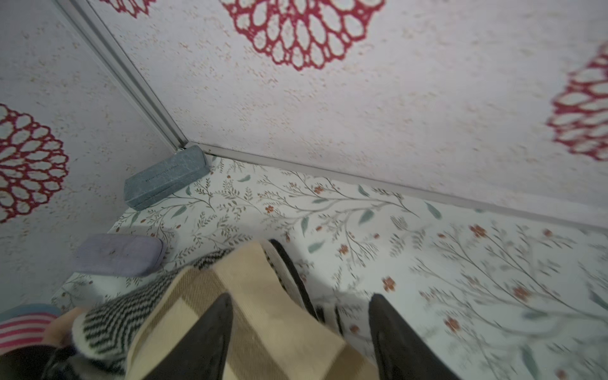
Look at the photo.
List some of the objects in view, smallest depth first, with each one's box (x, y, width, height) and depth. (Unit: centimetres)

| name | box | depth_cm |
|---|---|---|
| beige striped cloth | [126, 242, 252, 138] | 20.9 |
| purple eyeglass case | [73, 234, 93, 43] | 34.1 |
| gray rectangular box | [124, 145, 86, 66] | 42.2 |

